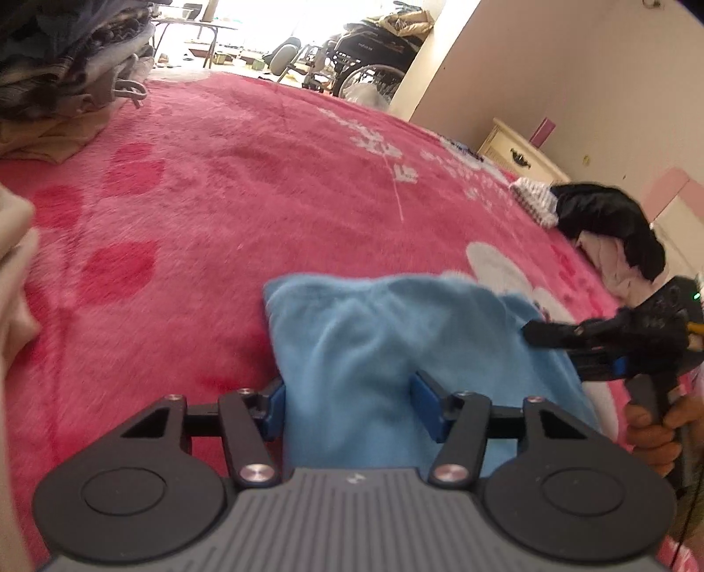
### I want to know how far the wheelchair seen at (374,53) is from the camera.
Somewhere near 1484 millimetres.

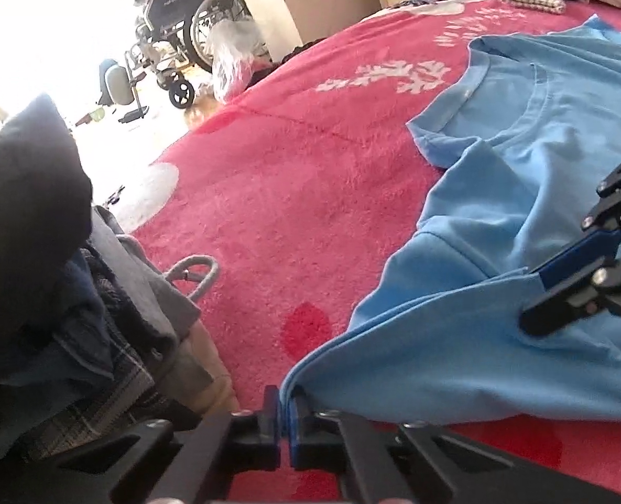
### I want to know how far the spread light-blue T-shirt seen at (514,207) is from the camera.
Somewhere near 221 millimetres.

